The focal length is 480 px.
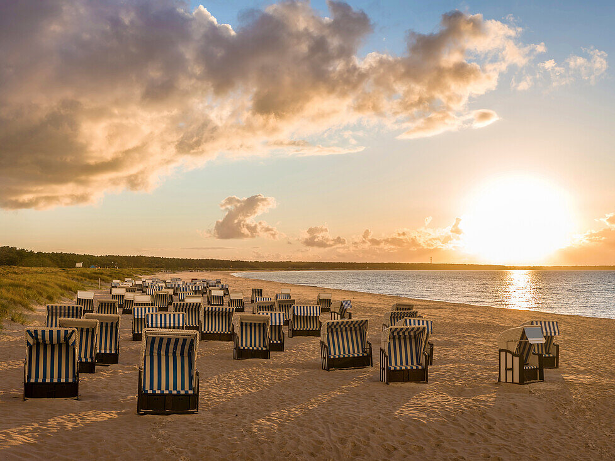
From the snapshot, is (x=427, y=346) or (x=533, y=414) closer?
(x=533, y=414)

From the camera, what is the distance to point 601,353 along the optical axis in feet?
49.1

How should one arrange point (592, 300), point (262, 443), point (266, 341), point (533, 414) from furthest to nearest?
point (592, 300), point (266, 341), point (533, 414), point (262, 443)

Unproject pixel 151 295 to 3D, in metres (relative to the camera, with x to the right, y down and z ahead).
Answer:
(-6.62, 2.79, 20.52)

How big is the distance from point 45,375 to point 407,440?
596 cm

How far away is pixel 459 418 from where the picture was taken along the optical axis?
7.81 m

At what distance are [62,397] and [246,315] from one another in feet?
17.3

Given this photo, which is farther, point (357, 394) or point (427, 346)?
point (427, 346)

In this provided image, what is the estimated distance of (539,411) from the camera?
329 inches

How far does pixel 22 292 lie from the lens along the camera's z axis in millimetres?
23874

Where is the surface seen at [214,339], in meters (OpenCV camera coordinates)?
(-3.01, 3.53, 15.64)

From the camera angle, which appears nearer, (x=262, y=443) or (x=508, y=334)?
(x=262, y=443)

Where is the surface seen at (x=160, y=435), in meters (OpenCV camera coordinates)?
(-2.02, 2.82, 6.65)

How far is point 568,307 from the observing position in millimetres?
44574

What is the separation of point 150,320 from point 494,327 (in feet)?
51.2

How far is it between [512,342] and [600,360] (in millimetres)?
5388

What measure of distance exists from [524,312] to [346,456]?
30729mm

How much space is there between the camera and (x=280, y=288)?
5730 centimetres

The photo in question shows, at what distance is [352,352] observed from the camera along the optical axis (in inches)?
456

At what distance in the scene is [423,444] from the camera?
22.1 feet

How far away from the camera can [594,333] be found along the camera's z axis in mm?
20866

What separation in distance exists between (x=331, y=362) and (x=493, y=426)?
4485 mm

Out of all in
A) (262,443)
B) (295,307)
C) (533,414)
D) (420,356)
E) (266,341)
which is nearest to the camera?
(262,443)
